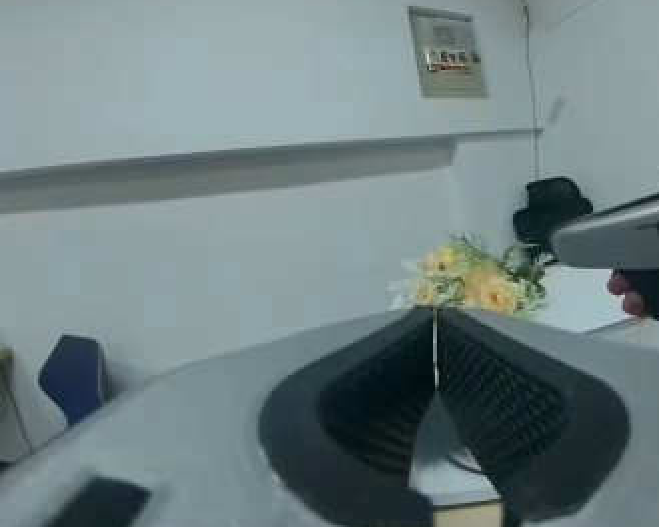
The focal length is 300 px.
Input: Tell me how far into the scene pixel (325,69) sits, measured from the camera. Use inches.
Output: ~46.8 inches
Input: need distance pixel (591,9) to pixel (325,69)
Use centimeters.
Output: ~153.7 centimeters
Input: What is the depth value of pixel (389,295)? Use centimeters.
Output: ~150.7 centimeters
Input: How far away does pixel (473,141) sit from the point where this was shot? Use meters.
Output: ~1.382 meters
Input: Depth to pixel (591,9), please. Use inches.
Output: ~31.9 inches
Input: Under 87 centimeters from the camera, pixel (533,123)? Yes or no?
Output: no
